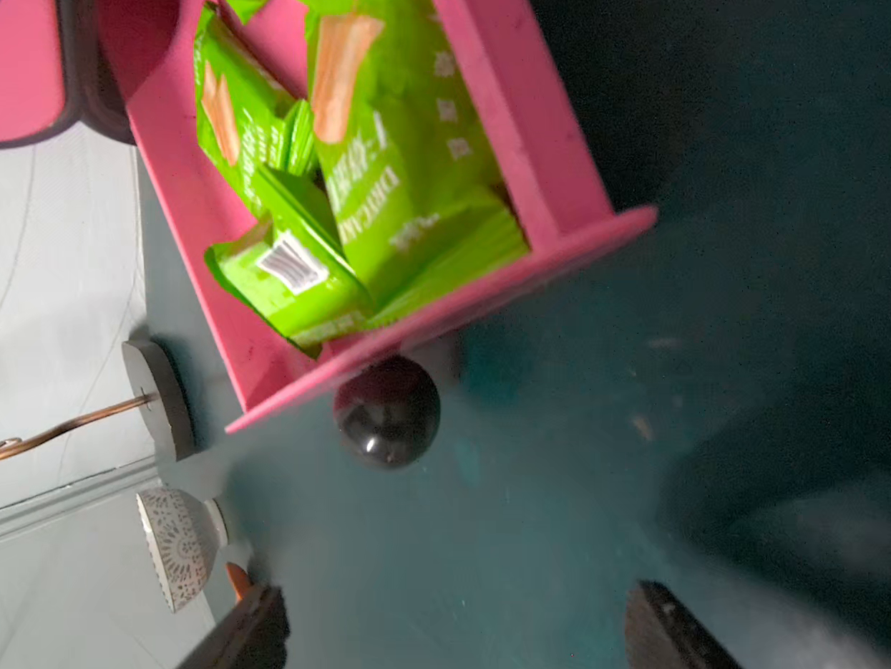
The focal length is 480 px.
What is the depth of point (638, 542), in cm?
11.2
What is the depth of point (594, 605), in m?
0.125
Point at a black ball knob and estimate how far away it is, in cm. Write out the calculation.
Position in the image: (389, 397)
Edges: (343, 439), (437, 392)
Size in the image = √((437 - 343)² + (439 - 392)²) = 105 px
Actual size ≈ 2.8 cm
Depth = focal length · actual size / size in the image = 480 · 2.8 / 105 = 12.8 cm
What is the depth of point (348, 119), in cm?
9.8
